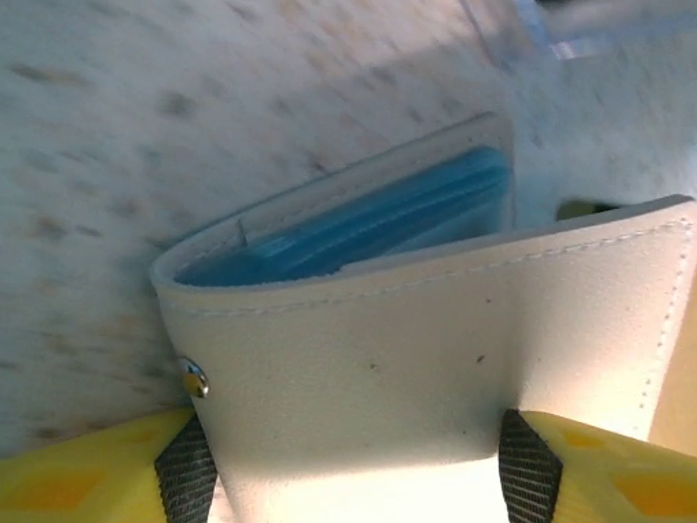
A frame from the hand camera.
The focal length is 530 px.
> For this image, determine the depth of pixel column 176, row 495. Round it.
8 cm
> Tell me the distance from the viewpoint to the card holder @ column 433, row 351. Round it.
8 cm
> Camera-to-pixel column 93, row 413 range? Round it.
8 cm
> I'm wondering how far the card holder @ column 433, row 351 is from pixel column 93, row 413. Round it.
5 cm
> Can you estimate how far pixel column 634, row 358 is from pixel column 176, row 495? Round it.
8 cm
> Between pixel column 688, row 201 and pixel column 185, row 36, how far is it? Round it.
8 cm
